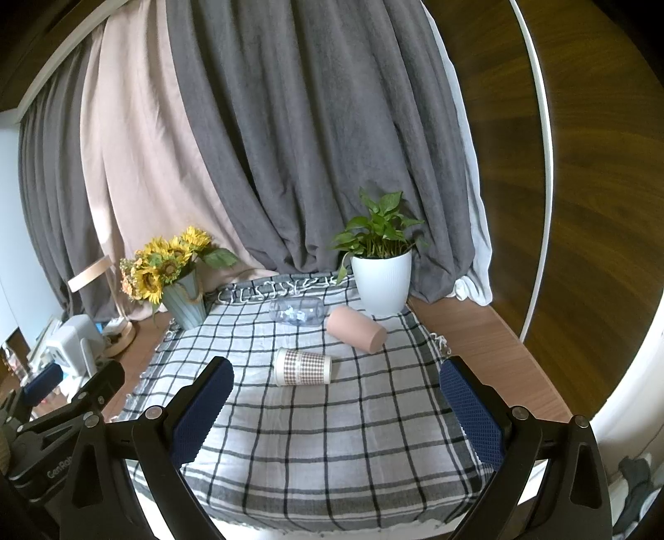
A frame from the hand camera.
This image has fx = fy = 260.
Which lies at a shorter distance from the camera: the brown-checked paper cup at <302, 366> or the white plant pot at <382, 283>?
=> brown-checked paper cup
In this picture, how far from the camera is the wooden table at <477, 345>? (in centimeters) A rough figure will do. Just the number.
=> 45
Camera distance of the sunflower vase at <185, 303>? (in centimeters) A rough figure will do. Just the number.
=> 61
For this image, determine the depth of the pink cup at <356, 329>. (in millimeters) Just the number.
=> 479
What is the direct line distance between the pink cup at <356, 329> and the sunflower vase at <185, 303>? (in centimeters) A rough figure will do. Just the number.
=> 47
